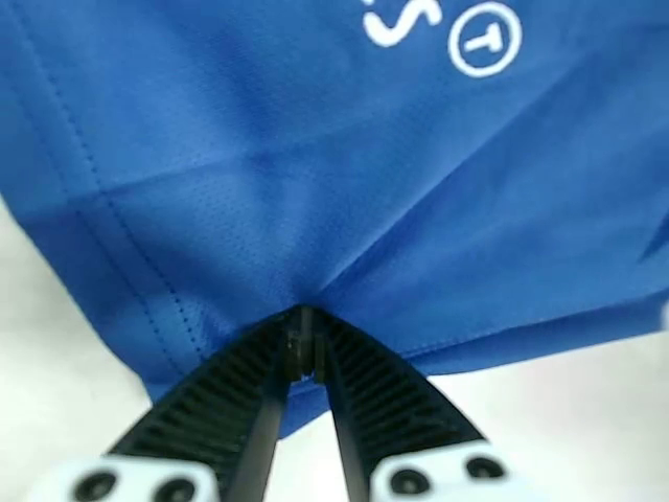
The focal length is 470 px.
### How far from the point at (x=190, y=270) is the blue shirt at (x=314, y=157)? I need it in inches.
1.5 inches

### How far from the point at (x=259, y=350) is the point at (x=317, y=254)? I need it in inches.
1.0 inches

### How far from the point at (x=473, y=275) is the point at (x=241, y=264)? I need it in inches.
2.3 inches

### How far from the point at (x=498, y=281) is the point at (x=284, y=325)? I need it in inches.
2.2 inches

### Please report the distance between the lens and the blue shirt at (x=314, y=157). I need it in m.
0.101 meters

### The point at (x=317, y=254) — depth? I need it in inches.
4.4 inches

